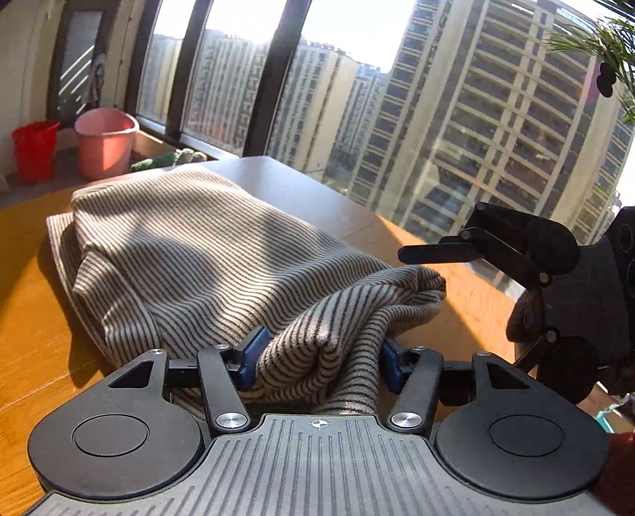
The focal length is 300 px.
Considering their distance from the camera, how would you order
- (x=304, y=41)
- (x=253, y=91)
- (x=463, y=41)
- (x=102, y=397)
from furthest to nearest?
(x=253, y=91)
(x=304, y=41)
(x=463, y=41)
(x=102, y=397)

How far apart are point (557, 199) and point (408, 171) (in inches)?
22.12

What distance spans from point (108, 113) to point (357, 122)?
1.621 m

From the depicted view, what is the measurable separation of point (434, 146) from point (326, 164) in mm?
439

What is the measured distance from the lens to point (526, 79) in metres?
0.648

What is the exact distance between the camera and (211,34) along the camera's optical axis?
1.163m

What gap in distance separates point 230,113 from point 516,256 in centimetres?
146.1

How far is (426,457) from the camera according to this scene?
47 mm

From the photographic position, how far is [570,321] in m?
0.123

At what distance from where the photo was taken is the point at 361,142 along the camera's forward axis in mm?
1047

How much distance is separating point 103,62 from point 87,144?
73.6 cm

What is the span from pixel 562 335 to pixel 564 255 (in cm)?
5.1

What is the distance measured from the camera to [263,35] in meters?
1.030

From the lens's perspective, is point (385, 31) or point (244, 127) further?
point (244, 127)

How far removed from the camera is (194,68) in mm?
1304

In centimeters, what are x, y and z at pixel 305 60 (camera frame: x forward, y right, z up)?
(100.8, -5.1, 81.8)

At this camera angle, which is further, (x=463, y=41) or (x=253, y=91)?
(x=253, y=91)

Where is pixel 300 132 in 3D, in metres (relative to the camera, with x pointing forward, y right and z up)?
(1.152, -0.072, 0.538)

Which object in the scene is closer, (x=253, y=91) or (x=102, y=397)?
(x=102, y=397)

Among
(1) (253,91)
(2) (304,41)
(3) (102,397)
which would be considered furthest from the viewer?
(1) (253,91)

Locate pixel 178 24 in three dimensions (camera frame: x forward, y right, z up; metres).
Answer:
(1.235, -0.862, 1.471)

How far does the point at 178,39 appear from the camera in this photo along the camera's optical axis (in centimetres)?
127.5

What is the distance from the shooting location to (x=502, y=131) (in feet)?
2.534
